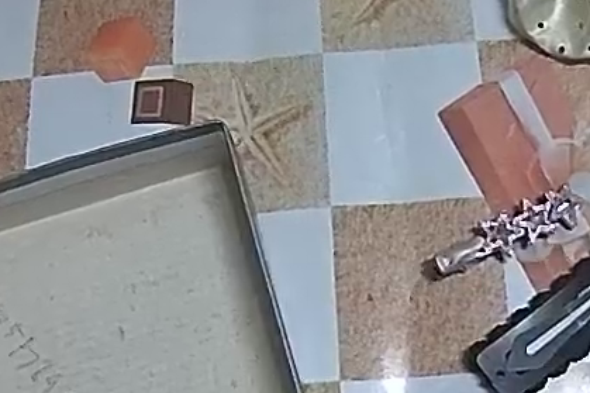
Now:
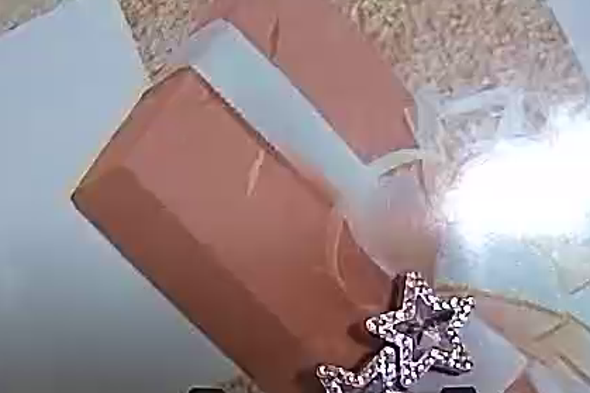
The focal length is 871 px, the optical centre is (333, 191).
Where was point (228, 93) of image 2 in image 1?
[509, 97]
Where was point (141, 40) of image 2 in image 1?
[482, 66]
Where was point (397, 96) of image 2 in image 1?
[571, 120]
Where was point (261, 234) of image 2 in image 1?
[506, 150]
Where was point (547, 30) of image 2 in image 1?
out of view
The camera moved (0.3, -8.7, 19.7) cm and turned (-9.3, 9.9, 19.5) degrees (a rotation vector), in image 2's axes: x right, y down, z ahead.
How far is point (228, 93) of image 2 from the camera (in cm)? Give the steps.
Match in image 1: (509, 97)
Lens distortion: small
Without the rotation = (509, 97) rotated by (9.3, -9.9, -19.5) degrees = (296, -74)
Disparity in y = -74 - 93 = -167 px
Pixels from centre = -74 - 191 = -265 px
Depth = (focal length × move down - pixels from centre × move ahead) / disparity = (871 × (-8.7) - (-265) × 19.7) / (-167) = (-7577.7 - (-5220.5)) / (-167) = -2357.2 / (-167) = 14.1 cm
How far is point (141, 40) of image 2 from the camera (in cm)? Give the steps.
Match in image 1: (482, 66)
Lens distortion: small
Without the rotation = (482, 66) rotated by (9.3, -9.9, -19.5) degrees = (260, -97)
Disparity in y = -97 - 40 = -137 px
Pixels from centre = -97 - 191 = -288 px
Depth = (focal length × move down - pixels from centre × move ahead) / disparity = (871 × (-8.7) - (-288) × 19.7) / (-137) = (-7577.7 - (-5673.6)) / (-137) = -1904.1 / (-137) = 13.9 cm
